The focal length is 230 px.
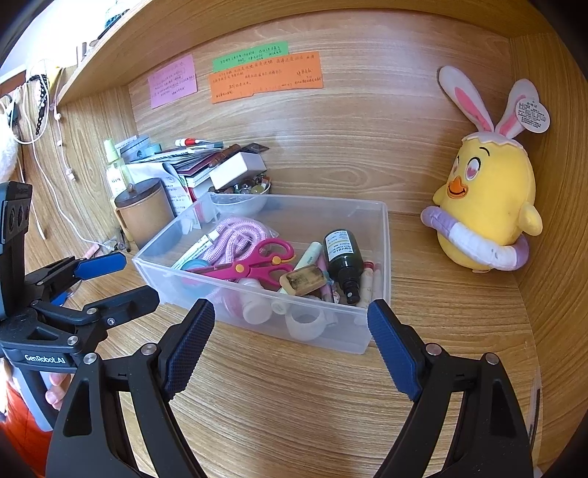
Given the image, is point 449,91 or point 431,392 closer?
point 431,392

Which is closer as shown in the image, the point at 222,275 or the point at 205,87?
the point at 222,275

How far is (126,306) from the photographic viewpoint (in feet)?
0.348

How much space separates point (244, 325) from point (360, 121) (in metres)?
0.322

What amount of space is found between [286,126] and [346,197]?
0.160m

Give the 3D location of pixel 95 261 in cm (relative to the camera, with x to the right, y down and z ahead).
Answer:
(-18.4, 1.6, 15.6)

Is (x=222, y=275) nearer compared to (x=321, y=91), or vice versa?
(x=222, y=275)

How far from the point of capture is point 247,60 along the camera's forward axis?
0.283m

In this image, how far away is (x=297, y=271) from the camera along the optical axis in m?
0.211

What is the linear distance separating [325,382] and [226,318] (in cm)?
11.7

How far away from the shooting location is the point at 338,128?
12.54 inches

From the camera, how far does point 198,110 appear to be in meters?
0.369

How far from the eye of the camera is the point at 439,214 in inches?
8.58

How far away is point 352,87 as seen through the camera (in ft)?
0.887

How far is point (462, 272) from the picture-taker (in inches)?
9.27

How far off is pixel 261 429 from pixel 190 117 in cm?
51.0

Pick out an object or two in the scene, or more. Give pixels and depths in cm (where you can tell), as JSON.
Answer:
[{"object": "yellow chick plush", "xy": [489, 210]}, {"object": "brown lidded mug", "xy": [145, 210], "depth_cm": 29.8}, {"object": "clear plastic bin", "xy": [382, 235]}, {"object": "pink rope", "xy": [235, 235]}, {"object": "dark spray bottle", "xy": [342, 261], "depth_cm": 22.8}]

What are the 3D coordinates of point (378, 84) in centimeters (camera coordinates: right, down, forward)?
(13.0, -23.4, 25.3)
